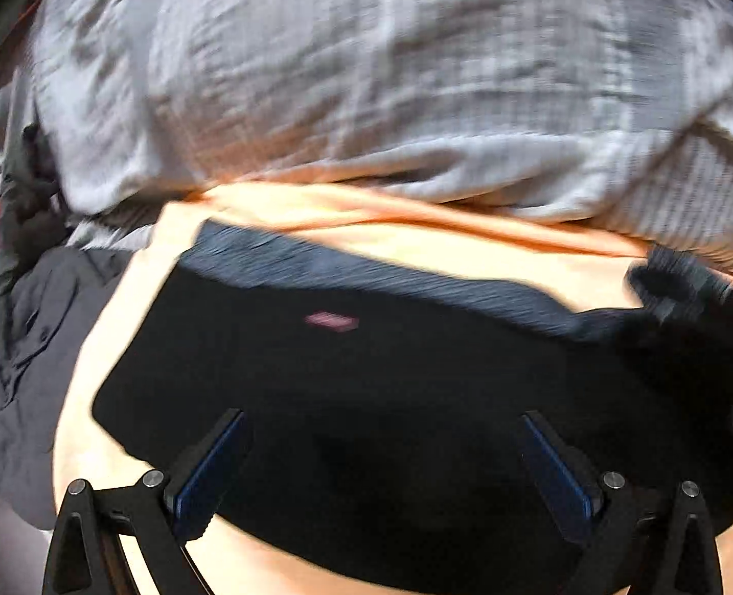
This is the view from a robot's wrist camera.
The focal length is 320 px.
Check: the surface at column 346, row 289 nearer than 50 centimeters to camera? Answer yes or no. Yes.
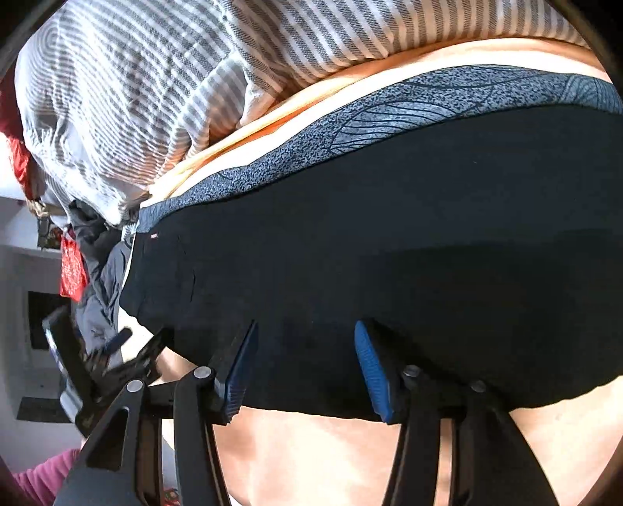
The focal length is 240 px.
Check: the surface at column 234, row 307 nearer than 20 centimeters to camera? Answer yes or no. Yes.
